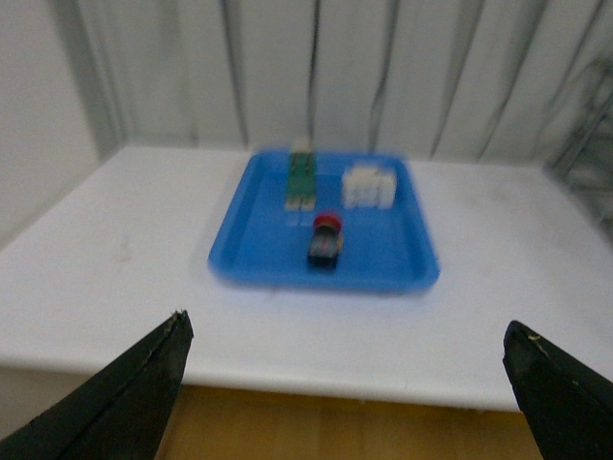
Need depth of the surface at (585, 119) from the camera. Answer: approximately 0.619 m
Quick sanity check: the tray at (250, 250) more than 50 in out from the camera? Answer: no
